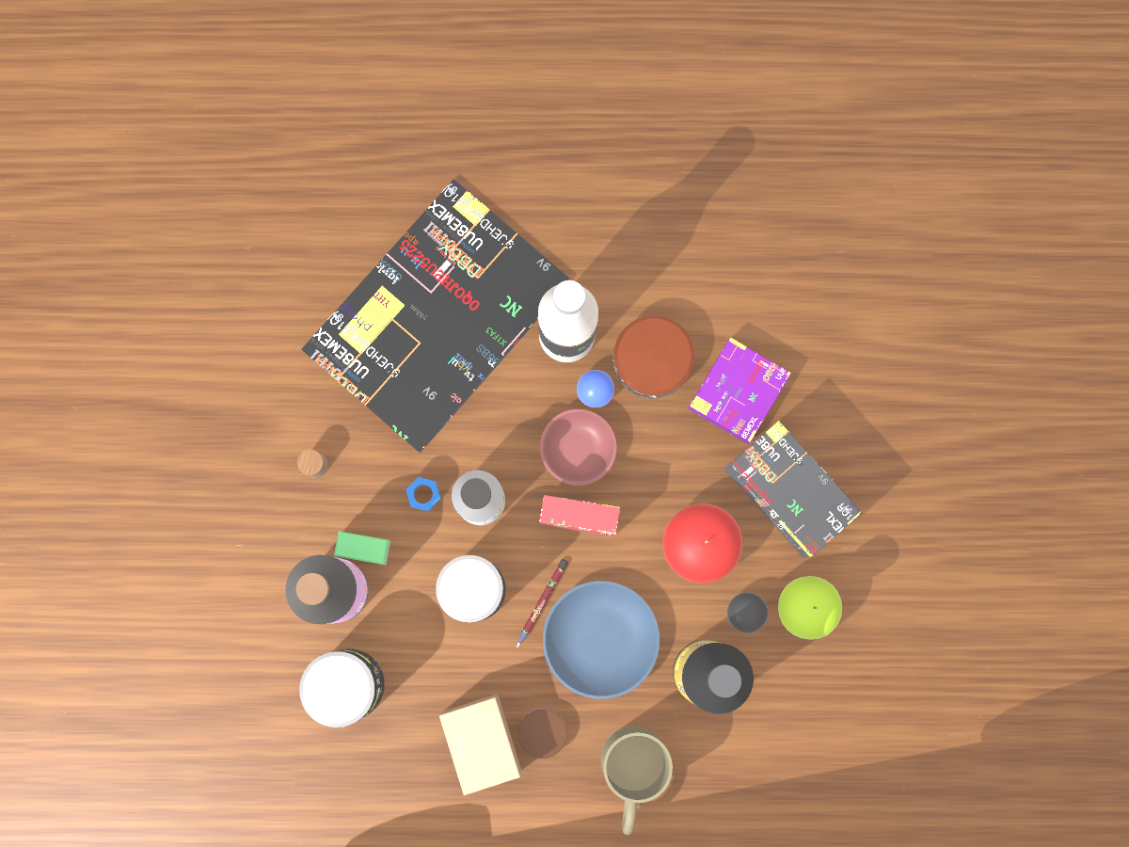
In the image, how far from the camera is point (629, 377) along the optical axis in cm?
179.3

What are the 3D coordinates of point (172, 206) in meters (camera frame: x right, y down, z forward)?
(-0.422, -0.234, 1.844)

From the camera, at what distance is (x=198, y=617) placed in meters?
1.798

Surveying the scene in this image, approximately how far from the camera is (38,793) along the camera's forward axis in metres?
1.778

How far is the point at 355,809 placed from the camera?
5.835 feet

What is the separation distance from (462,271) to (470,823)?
0.580 metres

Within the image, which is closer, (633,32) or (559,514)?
(559,514)

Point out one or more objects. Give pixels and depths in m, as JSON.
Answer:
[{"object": "box", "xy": [580, 516], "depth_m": 1.736}, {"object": "bowl", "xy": [600, 640], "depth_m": 1.795}]

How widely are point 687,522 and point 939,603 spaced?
291 millimetres

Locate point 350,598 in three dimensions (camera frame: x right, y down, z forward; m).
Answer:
(-0.208, 0.170, 1.667)

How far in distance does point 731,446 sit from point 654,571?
0.513 feet

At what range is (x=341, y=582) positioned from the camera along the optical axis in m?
1.655

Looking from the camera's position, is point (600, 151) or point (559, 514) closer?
point (559, 514)

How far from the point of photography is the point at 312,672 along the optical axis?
1.684 m

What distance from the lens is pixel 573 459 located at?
5.954 ft

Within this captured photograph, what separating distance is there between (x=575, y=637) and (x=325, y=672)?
27.1 centimetres

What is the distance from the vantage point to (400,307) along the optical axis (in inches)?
71.84
